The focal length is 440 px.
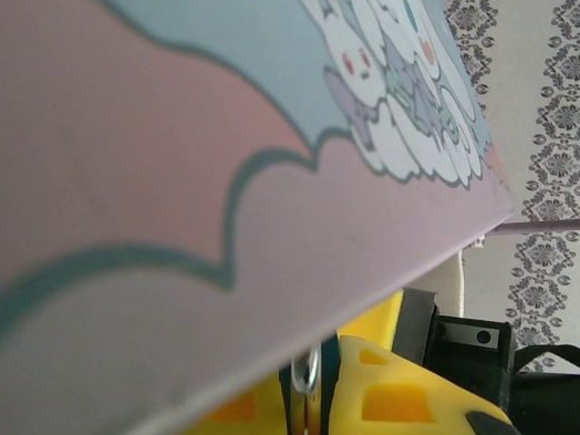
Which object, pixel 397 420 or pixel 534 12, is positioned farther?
pixel 534 12

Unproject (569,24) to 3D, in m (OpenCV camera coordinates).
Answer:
(0.337, -0.232, 0.501)

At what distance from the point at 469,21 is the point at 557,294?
378mm

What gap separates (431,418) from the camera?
64 millimetres

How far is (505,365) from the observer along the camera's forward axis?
18.2 cm

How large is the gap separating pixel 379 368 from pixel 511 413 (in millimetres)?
188

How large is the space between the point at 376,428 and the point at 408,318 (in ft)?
0.351

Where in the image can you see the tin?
(180, 133)

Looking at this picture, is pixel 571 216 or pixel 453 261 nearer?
pixel 453 261

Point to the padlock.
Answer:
[310,404]

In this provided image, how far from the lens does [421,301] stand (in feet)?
0.561

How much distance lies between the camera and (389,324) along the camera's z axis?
14.5 cm

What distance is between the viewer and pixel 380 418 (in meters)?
0.071

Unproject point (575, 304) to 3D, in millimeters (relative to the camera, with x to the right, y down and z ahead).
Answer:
(374, 115, 557)

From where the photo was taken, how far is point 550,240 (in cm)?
55.6

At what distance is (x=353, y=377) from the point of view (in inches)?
2.90

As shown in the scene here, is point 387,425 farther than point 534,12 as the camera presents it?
No

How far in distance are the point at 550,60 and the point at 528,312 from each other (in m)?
0.331

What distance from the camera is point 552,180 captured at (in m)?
0.542
